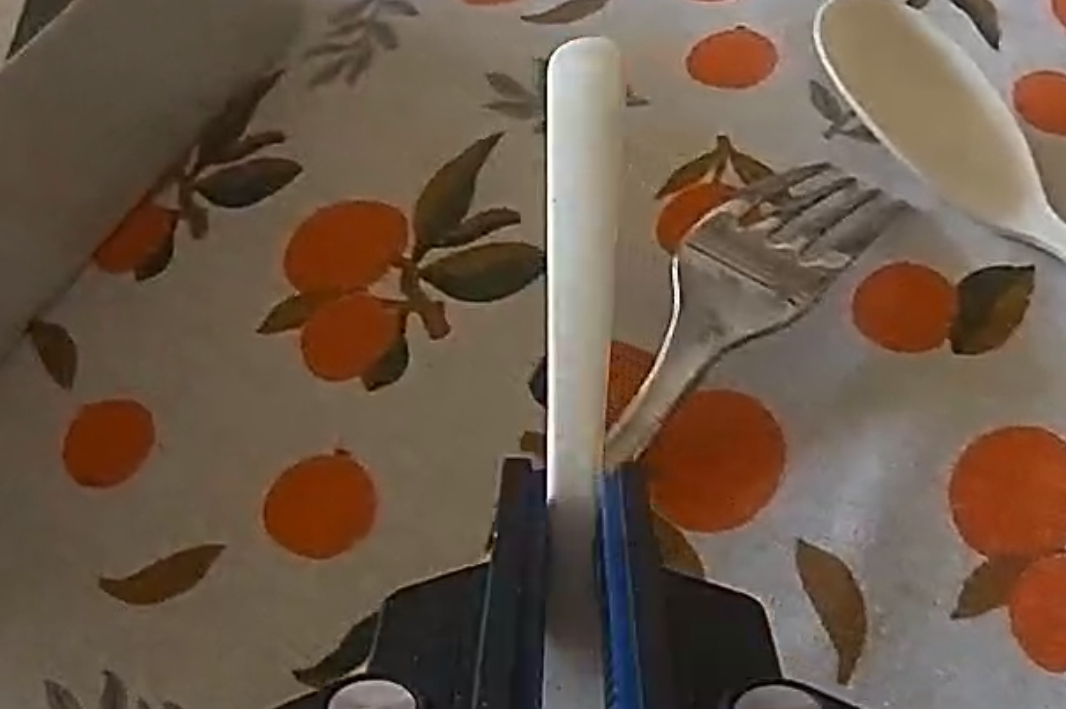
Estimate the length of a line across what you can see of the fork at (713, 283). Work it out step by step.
Real size ≈ 2.2 cm
Endpoints: (680, 243), (758, 336)
Size in pixels = √((758 − 680)² + (336 − 243)²) = 121 px
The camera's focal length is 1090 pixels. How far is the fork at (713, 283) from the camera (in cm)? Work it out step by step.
Depth = focal length × real size / size in pixels = 1090 × 2.2 / 121 = 19.8 cm
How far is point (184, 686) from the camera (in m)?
0.165
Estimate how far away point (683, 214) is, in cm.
22.1
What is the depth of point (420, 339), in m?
0.208
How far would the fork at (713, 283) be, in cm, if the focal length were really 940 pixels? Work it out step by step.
Depth = focal length × real size / size in pixels = 940 × 2.2 / 121 = 17.1 cm
